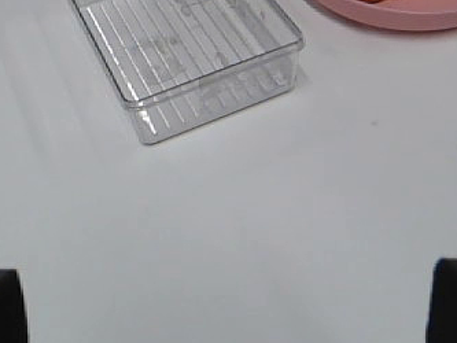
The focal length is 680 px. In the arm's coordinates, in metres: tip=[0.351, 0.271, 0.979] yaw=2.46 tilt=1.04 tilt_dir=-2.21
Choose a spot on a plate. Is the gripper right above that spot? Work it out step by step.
Plate: at (417, 11)
Where the gripper would land: below the picture
Offset right in the picture: about 0.138 m
Offset up in the picture: about 0.338 m
Picture right, in the arm's axes = (cos(yaw), sin(yaw)) = (cos(2.46), sin(2.46)) = (-0.777, 0.630)
Picture up, in the arm's axes = (-sin(yaw), cos(yaw)) = (-0.630, -0.777)
Move = offset right * picture right + offset up * picture up = 0.138 * (-0.777, 0.630) + 0.338 * (-0.630, -0.777) = (-0.320, -0.176) m
Goal = tip + move = (0.351, 0.271) + (-0.320, -0.176) = (0.031, 0.095) m
Length of the move = sqrt((-0.320)^2 + (-0.176)^2) = 0.365 m
Lined up (within 0.02 m)? 0.365 >= 0.02, so no
